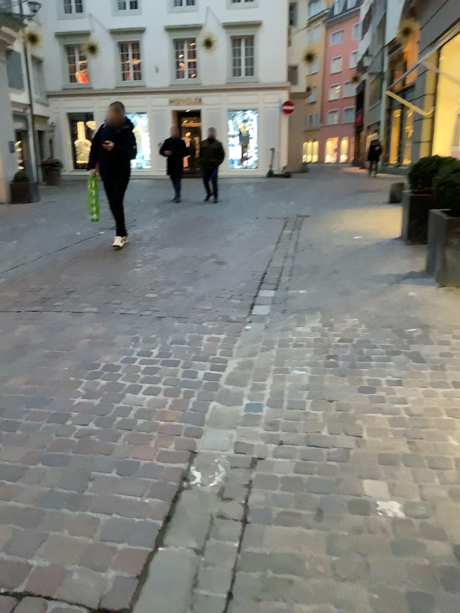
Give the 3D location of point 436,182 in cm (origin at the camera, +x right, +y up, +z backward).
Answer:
(188, 107, -463)

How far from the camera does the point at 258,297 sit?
4.41m

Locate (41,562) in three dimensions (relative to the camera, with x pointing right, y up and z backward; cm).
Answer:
(-59, -82, -159)

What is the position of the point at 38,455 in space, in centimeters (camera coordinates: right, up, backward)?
(-80, -65, -213)

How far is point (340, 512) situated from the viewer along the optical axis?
181cm

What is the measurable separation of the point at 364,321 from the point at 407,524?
83.4 inches

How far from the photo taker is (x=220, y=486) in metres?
1.99

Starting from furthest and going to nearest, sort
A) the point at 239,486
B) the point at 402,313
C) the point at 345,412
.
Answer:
1. the point at 402,313
2. the point at 345,412
3. the point at 239,486

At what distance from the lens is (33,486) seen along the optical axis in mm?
1942

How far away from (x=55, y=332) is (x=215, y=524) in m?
2.15

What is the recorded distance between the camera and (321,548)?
1.65 m

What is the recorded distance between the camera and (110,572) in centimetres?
156

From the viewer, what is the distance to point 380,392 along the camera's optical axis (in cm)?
265

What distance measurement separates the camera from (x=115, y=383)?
9.12 ft

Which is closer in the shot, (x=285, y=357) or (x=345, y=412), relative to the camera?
(x=345, y=412)

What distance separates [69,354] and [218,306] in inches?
53.9

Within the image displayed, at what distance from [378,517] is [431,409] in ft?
2.76

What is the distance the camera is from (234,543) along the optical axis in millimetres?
1691

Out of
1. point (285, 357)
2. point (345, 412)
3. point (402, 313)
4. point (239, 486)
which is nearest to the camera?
point (239, 486)

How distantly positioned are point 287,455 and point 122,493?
0.70 m

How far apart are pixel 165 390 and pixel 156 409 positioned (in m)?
0.20

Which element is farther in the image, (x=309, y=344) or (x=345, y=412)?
(x=309, y=344)
